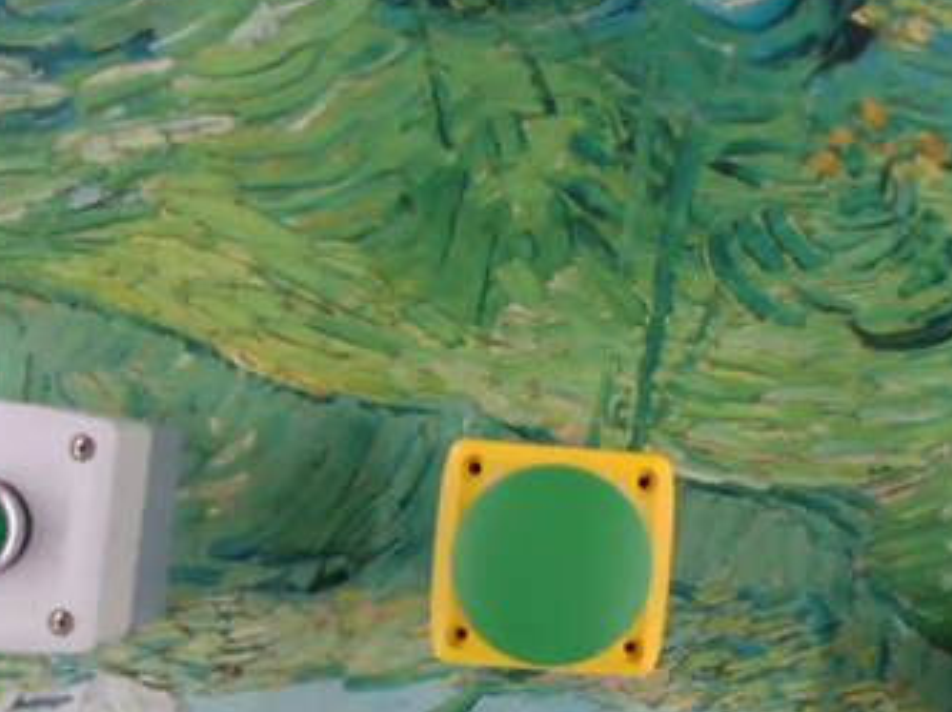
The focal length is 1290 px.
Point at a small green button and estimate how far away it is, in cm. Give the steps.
Location: (553, 541)
Endpoints: (453, 566), (650, 566)
Size in pixels = 650 - 453 = 197 px
Real size ≈ 5.9 cm
Depth = focal length × real size / size in pixels = 1290 × 5.9 / 197 = 38.6 cm
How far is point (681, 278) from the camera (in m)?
0.471
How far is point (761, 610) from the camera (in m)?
0.472
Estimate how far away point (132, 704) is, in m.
0.464
